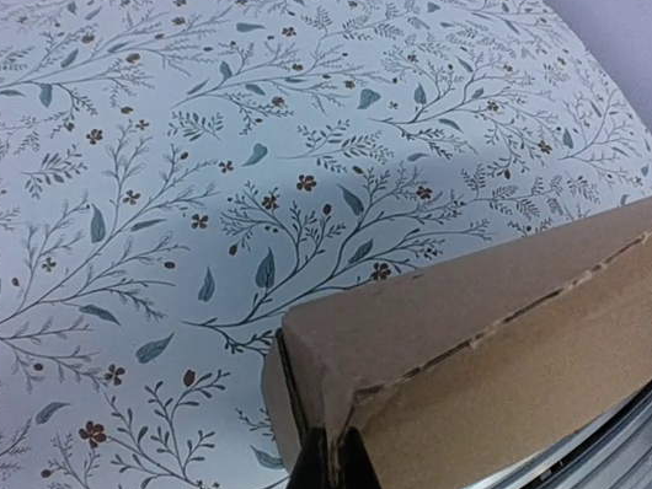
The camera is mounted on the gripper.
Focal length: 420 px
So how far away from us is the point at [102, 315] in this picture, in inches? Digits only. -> 10.8
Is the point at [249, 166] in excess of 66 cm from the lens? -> no
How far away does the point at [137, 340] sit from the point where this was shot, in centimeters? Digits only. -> 27.2
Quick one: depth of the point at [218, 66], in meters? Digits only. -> 0.385
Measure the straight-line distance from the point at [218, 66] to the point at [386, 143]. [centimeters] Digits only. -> 18.5
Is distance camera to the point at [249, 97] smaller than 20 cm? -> no
